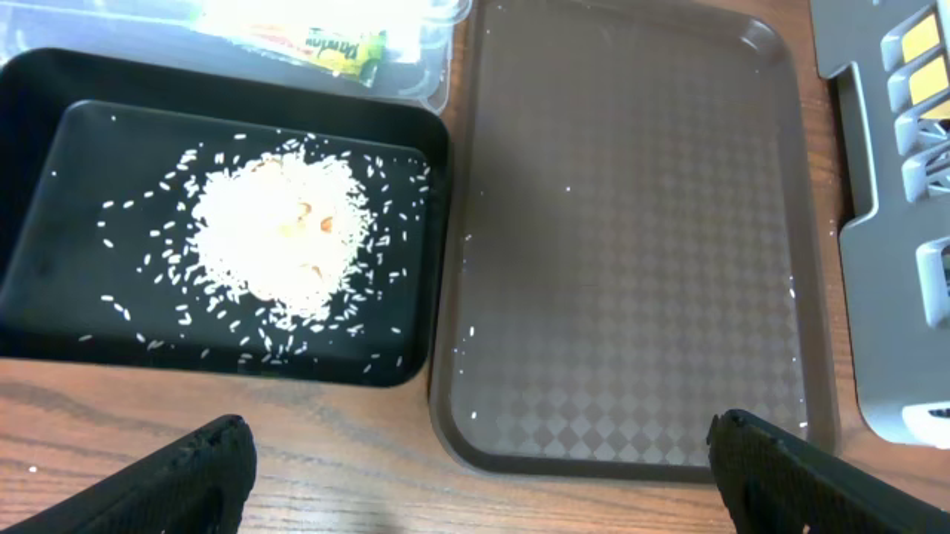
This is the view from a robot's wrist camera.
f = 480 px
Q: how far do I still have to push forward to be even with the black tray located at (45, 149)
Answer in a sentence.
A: Along the tool axis, the black tray located at (45, 149) sits beyond the tool tip by 24.3 centimetres.
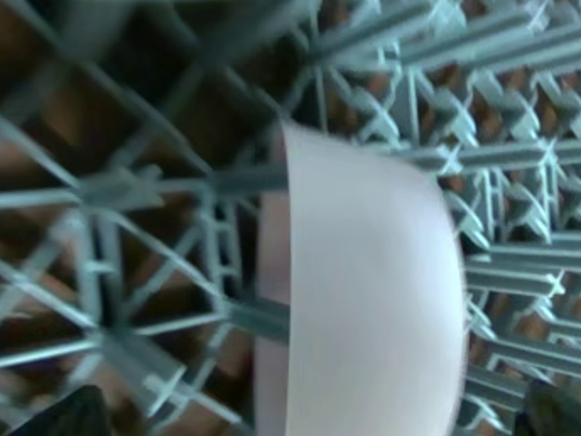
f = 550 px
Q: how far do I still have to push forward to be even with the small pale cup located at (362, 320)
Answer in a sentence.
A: Along the tool axis, the small pale cup located at (362, 320) sits beyond the tool tip by 3.9 centimetres.
